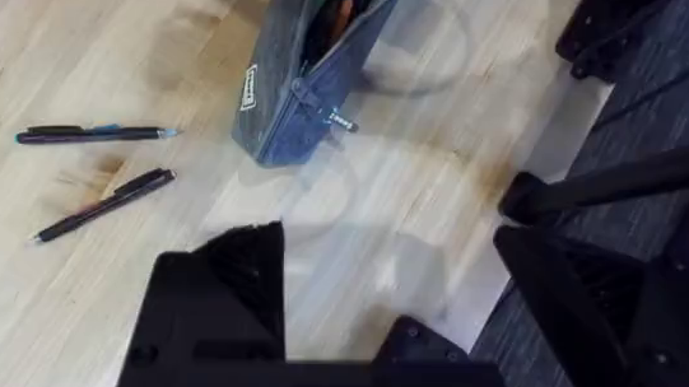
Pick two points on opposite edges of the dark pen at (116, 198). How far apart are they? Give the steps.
Real size ≈ 13.7 cm
Opposite edges: (32, 239), (173, 171)
Apparent size = √((173 − 32)² + (239 − 171)²) = 157 px
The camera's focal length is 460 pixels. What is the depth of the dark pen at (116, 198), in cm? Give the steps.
Depth = focal length × real size ÷ apparent size = 460 × 13.7 ÷ 157 = 40.1 cm
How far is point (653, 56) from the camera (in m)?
1.325
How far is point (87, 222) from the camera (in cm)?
41.8
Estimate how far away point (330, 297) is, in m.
0.419
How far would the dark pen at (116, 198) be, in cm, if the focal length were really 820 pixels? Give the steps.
Depth = focal length × real size ÷ apparent size = 820 × 13.7 ÷ 157 = 71.6 cm
